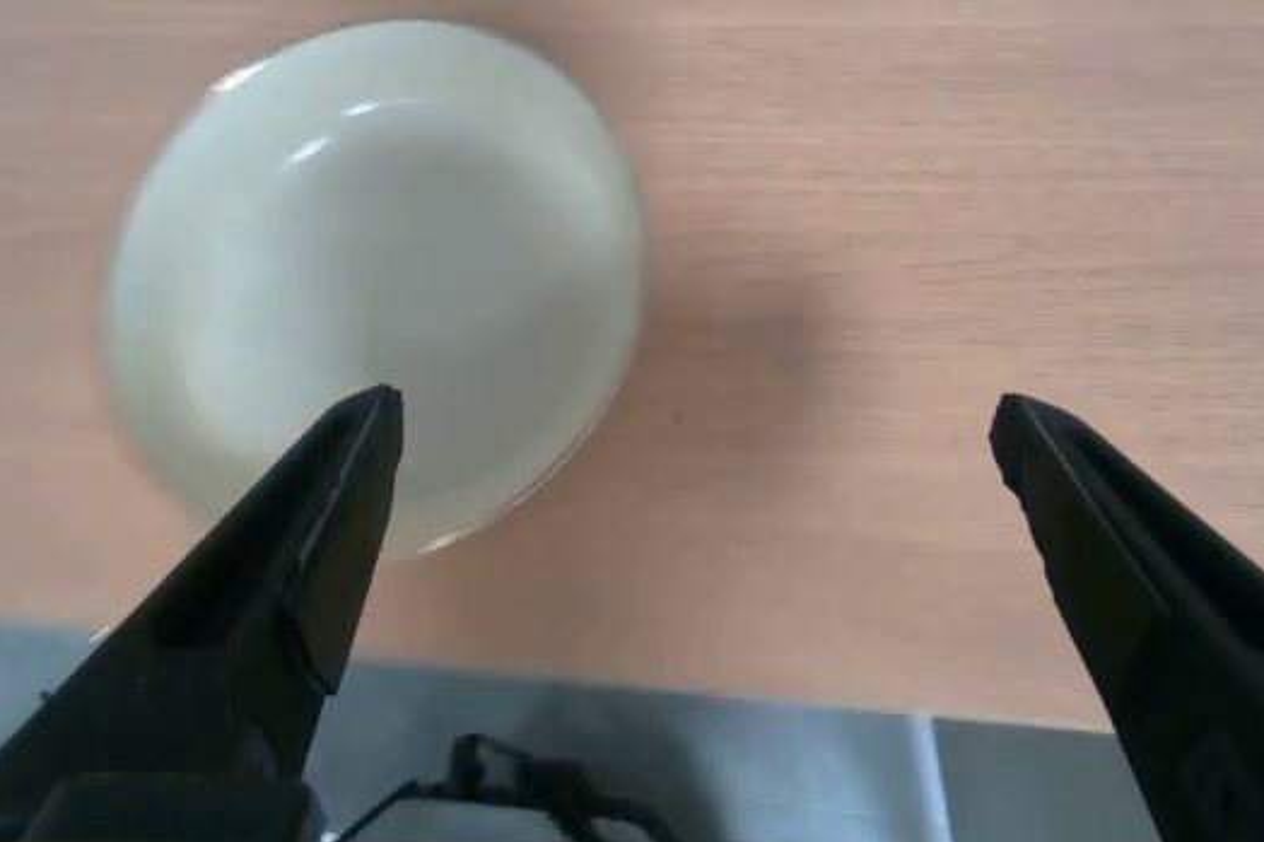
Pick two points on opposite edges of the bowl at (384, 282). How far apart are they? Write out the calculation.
True size ~ 15.2 cm
Edge pixels: (123, 230), (638, 333)
Apparent size = sqrt((638 - 123)**2 + (333 - 230)**2) = 525 px
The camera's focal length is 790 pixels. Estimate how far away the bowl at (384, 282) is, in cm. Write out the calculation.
Depth = focal length * true size / apparent size = 790 * 15.2 / 525 = 22.9 cm
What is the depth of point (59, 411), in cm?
24.8
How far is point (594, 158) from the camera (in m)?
0.219
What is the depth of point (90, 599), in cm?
24.0
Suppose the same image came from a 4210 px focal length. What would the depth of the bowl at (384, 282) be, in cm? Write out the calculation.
Depth = focal length * true size / apparent size = 4210 * 15.2 / 525 = 121.9 cm
